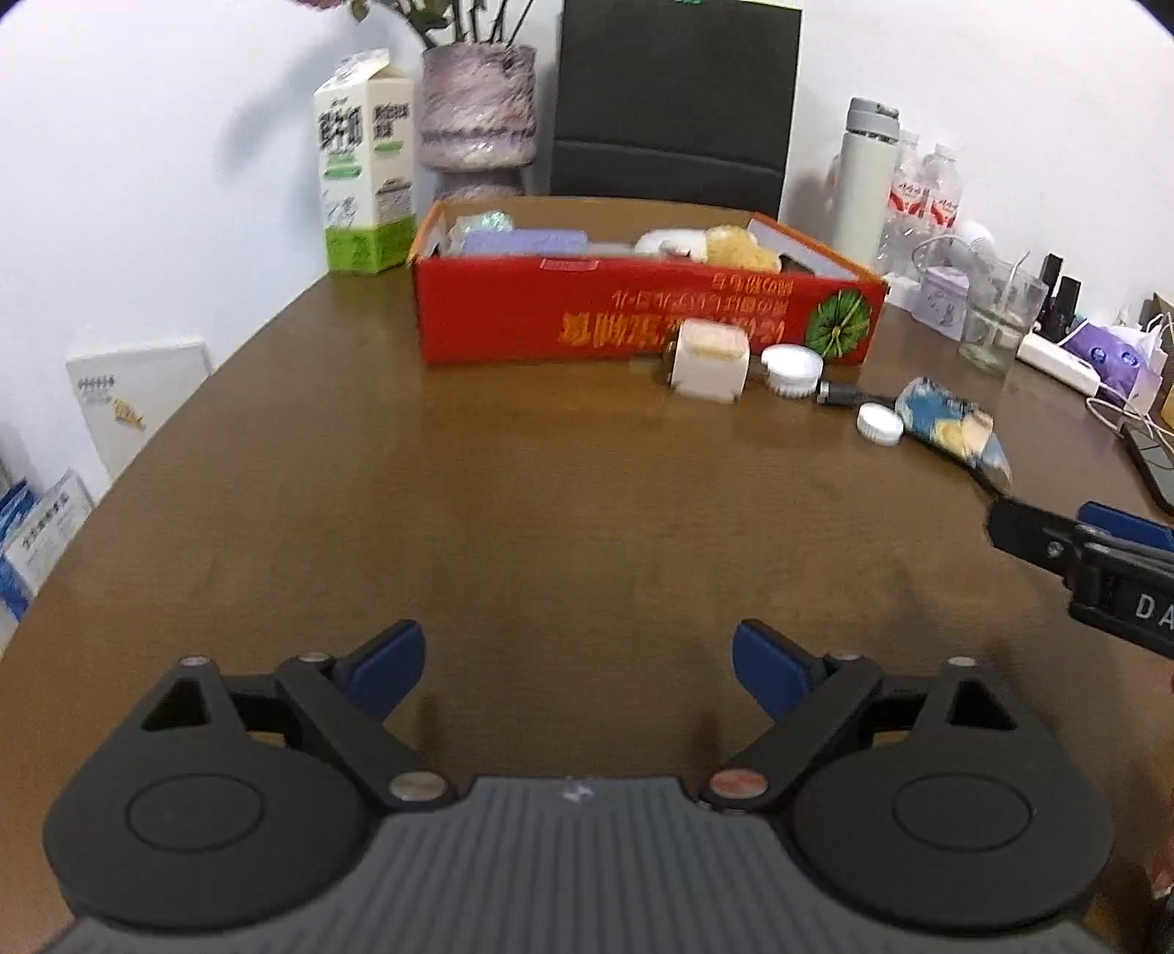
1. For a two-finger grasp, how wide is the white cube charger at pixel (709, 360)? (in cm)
4.3
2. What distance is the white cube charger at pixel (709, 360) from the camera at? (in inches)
11.7
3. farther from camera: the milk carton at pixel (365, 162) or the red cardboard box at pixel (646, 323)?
milk carton
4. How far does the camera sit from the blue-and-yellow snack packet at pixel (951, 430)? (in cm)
28.0
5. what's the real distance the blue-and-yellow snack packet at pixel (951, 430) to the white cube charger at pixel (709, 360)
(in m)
0.160
